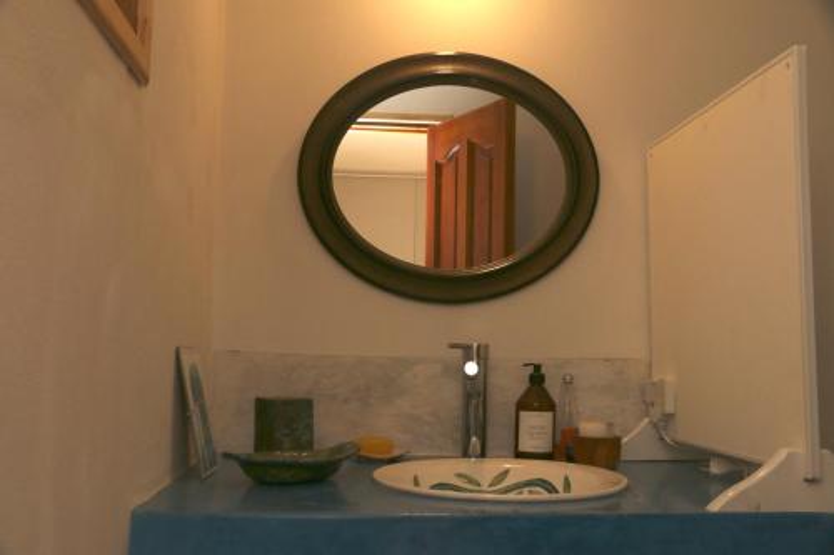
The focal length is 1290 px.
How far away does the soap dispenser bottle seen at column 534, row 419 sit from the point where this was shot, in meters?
Its depth is about 2.428 m.
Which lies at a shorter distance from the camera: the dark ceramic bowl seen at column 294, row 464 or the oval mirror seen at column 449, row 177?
The dark ceramic bowl is nearer.
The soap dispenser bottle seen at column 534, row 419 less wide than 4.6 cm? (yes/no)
No
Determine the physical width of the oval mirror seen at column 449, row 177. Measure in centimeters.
About 58.6 cm, judging by the image.
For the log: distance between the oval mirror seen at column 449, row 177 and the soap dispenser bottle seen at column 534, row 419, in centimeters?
Roughly 50.0 cm.
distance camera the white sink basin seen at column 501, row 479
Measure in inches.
Its depth is about 92.1 in.
